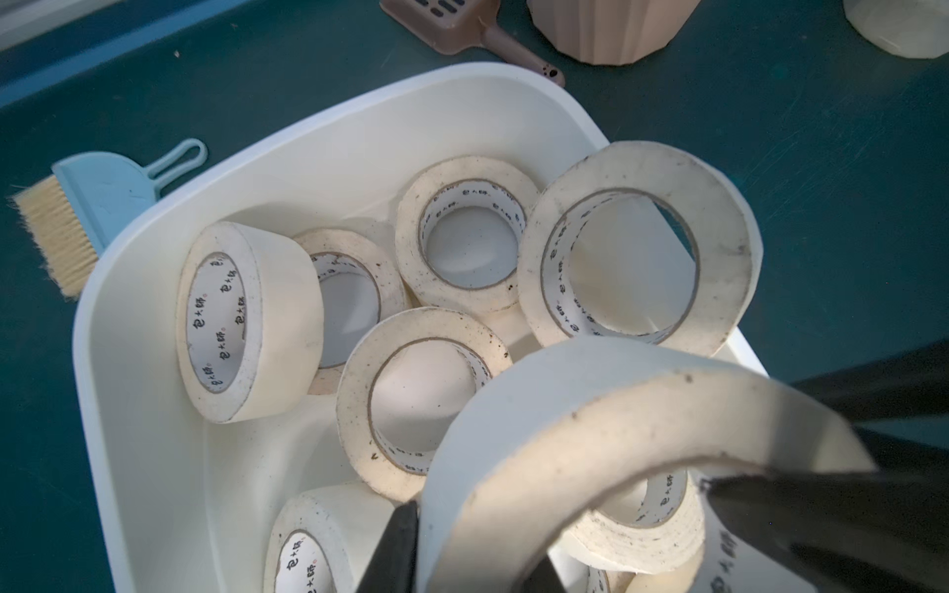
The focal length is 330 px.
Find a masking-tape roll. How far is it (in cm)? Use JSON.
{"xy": [248, 322], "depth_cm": 17.9}
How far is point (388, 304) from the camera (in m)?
0.233
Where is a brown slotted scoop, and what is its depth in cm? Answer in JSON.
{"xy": [456, 25], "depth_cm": 29.4}
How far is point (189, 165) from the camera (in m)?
0.292
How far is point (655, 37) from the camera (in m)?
0.276
